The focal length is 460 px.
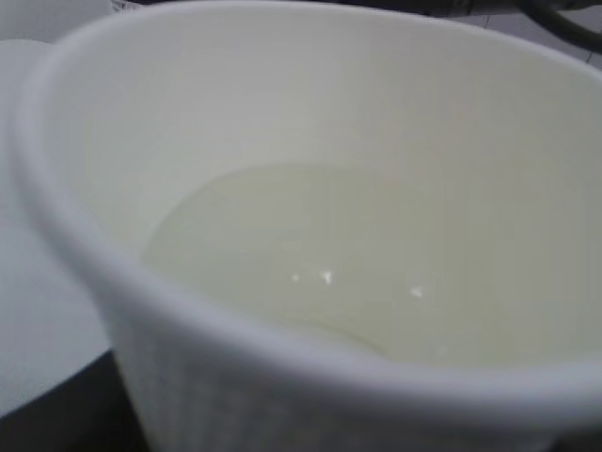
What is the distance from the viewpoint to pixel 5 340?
0.211 metres

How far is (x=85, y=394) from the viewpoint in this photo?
0.077 m

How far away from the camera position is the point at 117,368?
8.6 cm

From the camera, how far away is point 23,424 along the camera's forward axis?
0.221 ft

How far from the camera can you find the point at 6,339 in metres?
0.212

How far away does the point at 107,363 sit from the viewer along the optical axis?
8.6 centimetres

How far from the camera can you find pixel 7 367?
201 mm

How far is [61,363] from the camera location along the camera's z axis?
0.205m

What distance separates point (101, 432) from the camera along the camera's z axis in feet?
0.263
